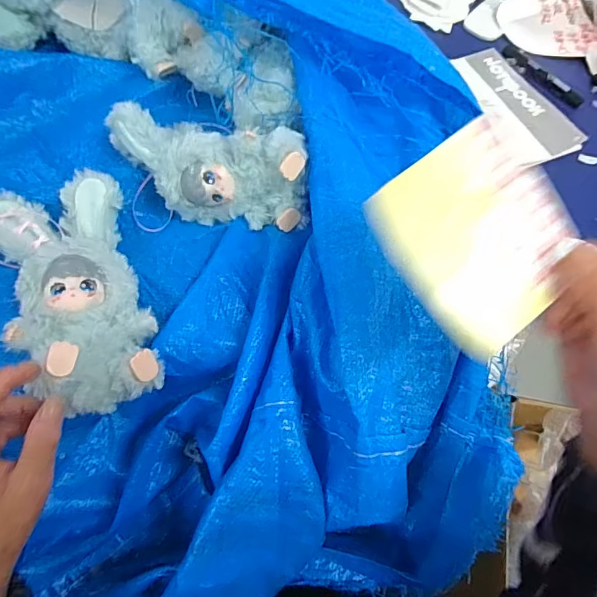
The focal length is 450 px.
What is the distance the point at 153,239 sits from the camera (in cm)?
46.5

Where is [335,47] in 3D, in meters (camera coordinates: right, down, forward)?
(0.037, -0.251, 0.451)

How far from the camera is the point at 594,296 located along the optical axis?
267 millimetres

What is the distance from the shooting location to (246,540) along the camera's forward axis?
0.364m

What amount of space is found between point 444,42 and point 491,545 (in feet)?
2.175

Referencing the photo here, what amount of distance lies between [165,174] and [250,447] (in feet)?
0.891

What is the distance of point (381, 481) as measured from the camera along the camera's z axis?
35.6cm

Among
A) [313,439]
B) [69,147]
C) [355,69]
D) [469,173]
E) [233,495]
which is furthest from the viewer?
[69,147]

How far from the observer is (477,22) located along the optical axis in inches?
26.74

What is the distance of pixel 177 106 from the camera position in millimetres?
556

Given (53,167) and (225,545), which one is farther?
(53,167)

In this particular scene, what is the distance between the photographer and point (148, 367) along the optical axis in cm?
36.0

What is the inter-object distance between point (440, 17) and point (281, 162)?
457 millimetres

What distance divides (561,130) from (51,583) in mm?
771

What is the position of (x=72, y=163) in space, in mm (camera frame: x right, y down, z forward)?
(-254, -152, 508)

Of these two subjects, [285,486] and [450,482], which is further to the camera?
[450,482]

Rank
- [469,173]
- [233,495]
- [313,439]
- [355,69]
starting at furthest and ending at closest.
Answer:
[355,69] → [313,439] → [233,495] → [469,173]

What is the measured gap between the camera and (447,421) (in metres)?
0.439

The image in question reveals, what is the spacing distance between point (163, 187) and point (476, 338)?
0.330 meters

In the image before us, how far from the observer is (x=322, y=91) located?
44.4 centimetres

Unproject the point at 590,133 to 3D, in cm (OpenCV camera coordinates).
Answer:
(37.8, -21.4, 58.4)

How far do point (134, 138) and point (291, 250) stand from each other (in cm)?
19.9

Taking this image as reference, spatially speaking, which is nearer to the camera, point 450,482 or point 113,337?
point 113,337
